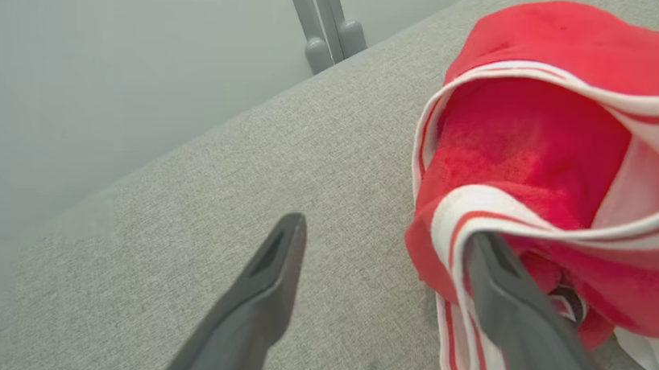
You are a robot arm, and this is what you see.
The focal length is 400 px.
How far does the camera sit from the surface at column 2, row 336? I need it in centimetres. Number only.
25.7
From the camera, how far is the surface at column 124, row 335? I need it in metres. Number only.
0.229
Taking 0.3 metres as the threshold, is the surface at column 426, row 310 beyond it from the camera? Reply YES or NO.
NO
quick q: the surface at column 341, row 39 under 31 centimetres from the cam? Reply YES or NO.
NO
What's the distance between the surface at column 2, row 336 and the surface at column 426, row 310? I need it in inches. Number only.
10.5
